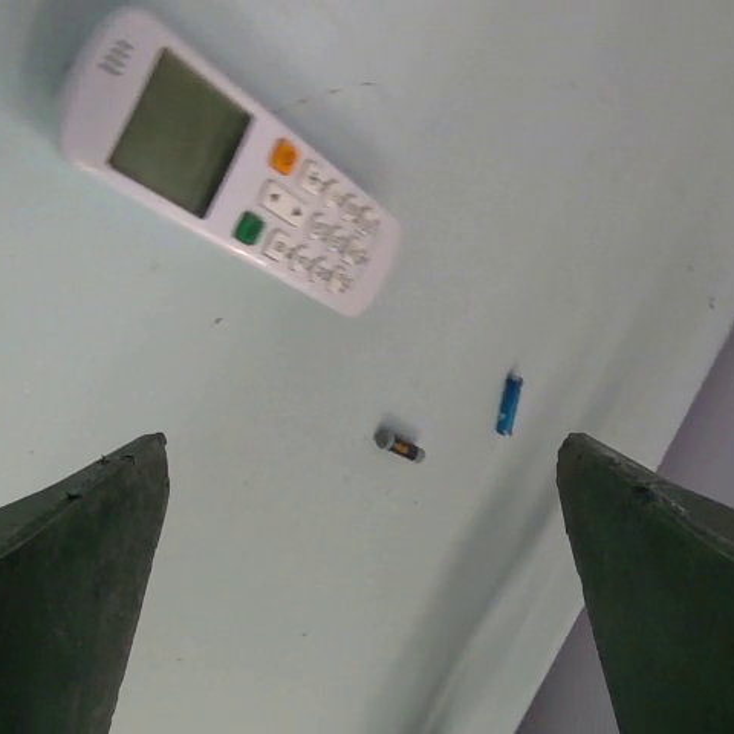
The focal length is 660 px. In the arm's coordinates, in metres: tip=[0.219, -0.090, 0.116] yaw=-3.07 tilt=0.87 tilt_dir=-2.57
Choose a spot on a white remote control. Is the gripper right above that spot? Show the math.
White remote control: pixel (167, 133)
Going straight down, the gripper lands at: (119, 313)
Error right in the image ≈ 0.015 m
Error up in the image ≈ 0.057 m
Image right, in the arm's axes = (cos(yaw), sin(yaw)) = (cos(-3.07), sin(-3.07)) = (-0.997, -0.072)
Image up, in the arm's axes = (-sin(yaw), cos(yaw)) = (0.072, -0.997)
Move = error right × image right + error up × image up = 0.015 × (-0.997, -0.072) + 0.057 × (0.072, -0.997) = (-0.011, -0.058) m
Target = tip + move = (0.219, -0.090) + (-0.011, -0.058) = (0.208, -0.148) m
Length of the move = √((-0.011)² + (-0.058)²) = 0.059 m
Lined up (within 0.02 m)? 0.059 ≥ 0.02, so no
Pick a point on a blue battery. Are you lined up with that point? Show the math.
Blue battery: pixel (509, 398)
Going straight down, the gripper lands at: (119, 313)
Error right in the image ≈ 0.254 m
Error up in the image ≈ -0.144 m
Image right, in the arm's axes = (cos(yaw), sin(yaw)) = (cos(-3.07), sin(-3.07)) = (-0.997, -0.072)
Image up, in the arm's axes = (-sin(yaw), cos(yaw)) = (0.072, -0.997)
Move = error right × image right + error up × image up = 0.254 × (-0.997, -0.072) + (-0.144) × (0.072, -0.997) = (-0.264, 0.125) m
Target = tip + move = (0.219, -0.090) + (-0.264, 0.125) = (-0.045, 0.035) m
Length of the move = √((-0.264)² + 0.125²) = 0.292 m
Lined up (within 0.02 m)? 0.292 ≥ 0.02, so no
